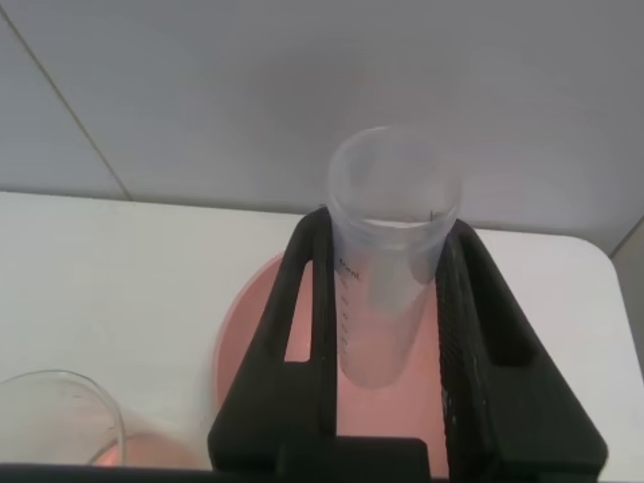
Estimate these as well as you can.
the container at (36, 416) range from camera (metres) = 0.195
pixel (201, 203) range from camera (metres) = 0.369
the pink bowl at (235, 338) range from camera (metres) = 0.223
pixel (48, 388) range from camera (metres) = 0.187
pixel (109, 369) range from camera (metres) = 0.292
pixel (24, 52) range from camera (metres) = 0.271
